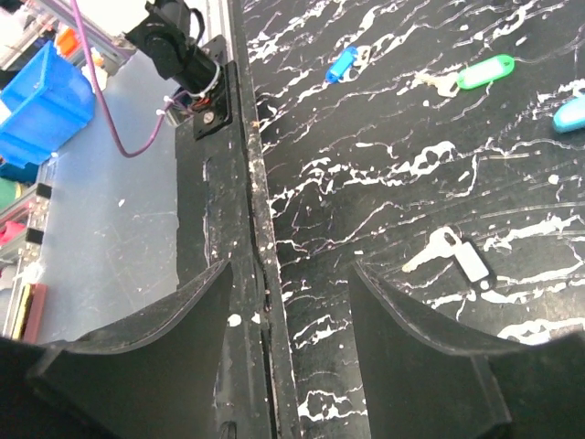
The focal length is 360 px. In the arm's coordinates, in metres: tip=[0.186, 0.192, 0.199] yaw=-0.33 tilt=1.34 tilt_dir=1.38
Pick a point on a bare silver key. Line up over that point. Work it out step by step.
Bare silver key: at (443, 241)
Spot straight below the gripper: (404, 330)
Error right in the image ≈ 0.043 m
Error up in the image ≈ 0.069 m
Image right, in the arm's axes = (cos(yaw), sin(yaw)) = (cos(-0.33), sin(-0.33)) = (0.946, -0.324)
Image up, in the arm's axes = (-sin(yaw), cos(yaw)) = (0.324, 0.946)
Move = error right · image right + error up · image up = 0.043 · (0.946, -0.324) + 0.069 · (0.324, 0.946) = (0.063, 0.051) m
Goal = tip + move = (0.186, 0.192) + (0.063, 0.051) = (0.249, 0.243) m
Length of the move = √(0.063² + 0.051²) = 0.081 m
Lined up to begin with (within 0.02 m)? 0.081 ≥ 0.02, so no
